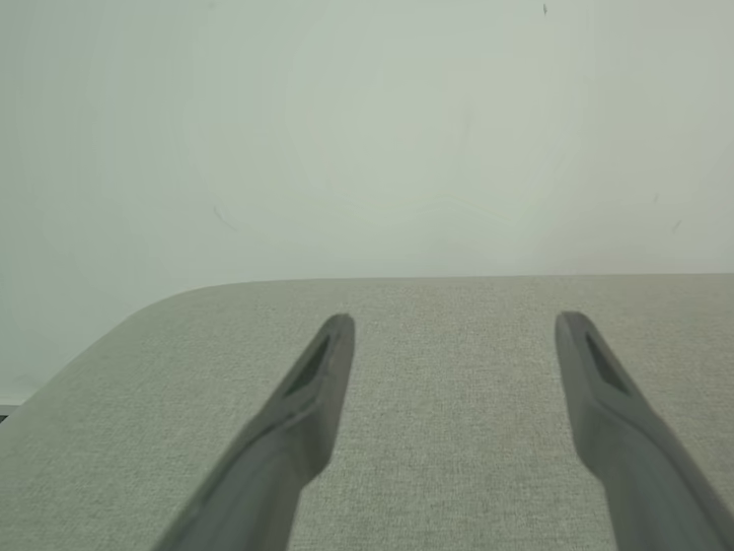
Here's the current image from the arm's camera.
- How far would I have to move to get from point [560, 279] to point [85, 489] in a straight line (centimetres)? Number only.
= 39.6
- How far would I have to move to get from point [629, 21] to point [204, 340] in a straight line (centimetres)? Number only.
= 54.5
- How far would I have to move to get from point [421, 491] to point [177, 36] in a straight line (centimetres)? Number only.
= 58.6
